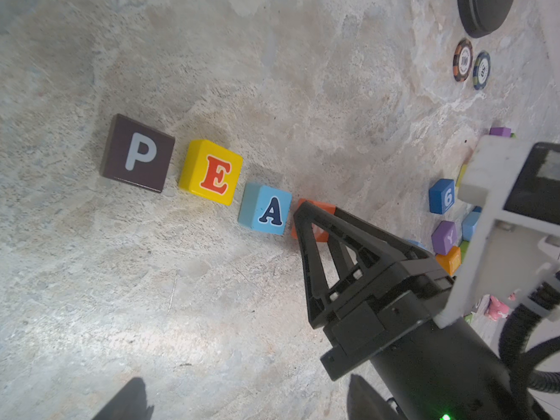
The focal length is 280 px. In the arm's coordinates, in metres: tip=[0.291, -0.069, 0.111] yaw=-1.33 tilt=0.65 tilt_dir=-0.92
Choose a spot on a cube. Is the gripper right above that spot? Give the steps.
Cube: pixel (265, 202)
Spot straight below the gripper: (158, 281)
Gap right in the picture ≈ 0.067 m
Gap up in the picture ≈ 0.042 m
Picture right, in the arm's axes = (cos(yaw), sin(yaw)) = (cos(-1.33), sin(-1.33)) = (0.238, -0.971)
Picture up, in the arm's axes = (-sin(yaw), cos(yaw)) = (0.971, 0.238)
Move = gap right × picture right + gap up × picture up = 0.067 × (0.238, -0.971) + 0.042 × (0.971, 0.238) = (0.057, -0.055) m
New position = tip + move = (0.291, -0.069) + (0.057, -0.055) = (0.348, -0.124) m
Distance to move = √(0.057² + (-0.055)²) = 0.079 m
Lined up (within 0.02 m)? 0.079 ≥ 0.02, so no
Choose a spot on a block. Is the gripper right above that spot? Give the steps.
Block: pixel (208, 179)
Spot straight below the gripper: (158, 281)
Gap right in the picture ≈ 0.025 m
Gap up in the picture ≈ 0.058 m
Picture right, in the arm's axes = (cos(yaw), sin(yaw)) = (cos(-1.33), sin(-1.33)) = (0.238, -0.971)
Picture up, in the arm's axes = (-sin(yaw), cos(yaw)) = (0.971, 0.238)
Move = gap right × picture right + gap up × picture up = 0.025 × (0.238, -0.971) + 0.058 × (0.971, 0.238) = (0.062, -0.010) m
New position = tip + move = (0.291, -0.069) + (0.062, -0.010) = (0.353, -0.079) m
Distance to move = √(0.062² + (-0.010)²) = 0.063 m
Lined up (within 0.02 m)? 0.063 ≥ 0.02, so no
